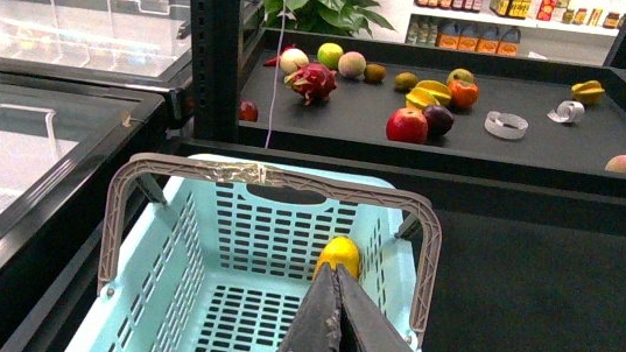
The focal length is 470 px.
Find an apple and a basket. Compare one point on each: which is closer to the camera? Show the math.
Apple: at (406, 125), depth ≈ 110.5 cm
Basket: at (175, 343), depth ≈ 58.6 cm
Compare the depths: 58.6 < 110.5
Answer: basket
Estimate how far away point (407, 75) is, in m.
1.429
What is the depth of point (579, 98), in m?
1.437
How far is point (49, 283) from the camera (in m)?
0.583
